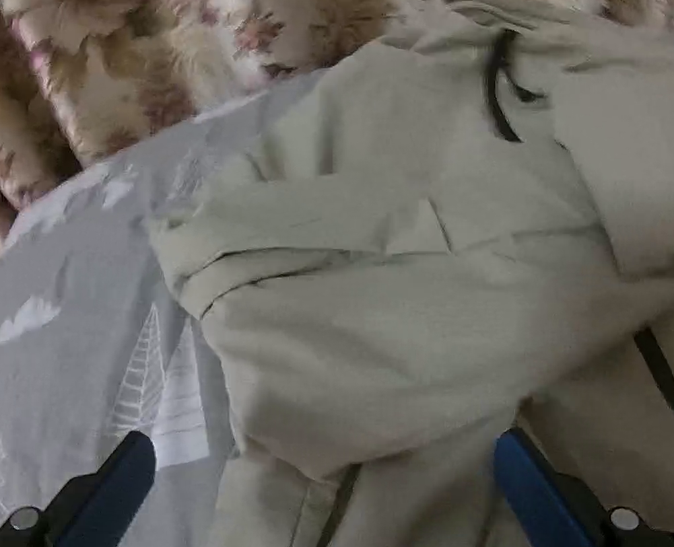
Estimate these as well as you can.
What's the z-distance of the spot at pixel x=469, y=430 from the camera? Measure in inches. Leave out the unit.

5.0

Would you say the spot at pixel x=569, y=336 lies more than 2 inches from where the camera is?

Yes.

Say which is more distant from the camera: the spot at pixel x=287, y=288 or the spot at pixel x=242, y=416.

spot at pixel x=287, y=288

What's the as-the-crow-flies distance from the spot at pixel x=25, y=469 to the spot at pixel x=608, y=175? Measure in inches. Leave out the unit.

13.0

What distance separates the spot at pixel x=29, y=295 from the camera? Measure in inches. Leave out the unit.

10.8

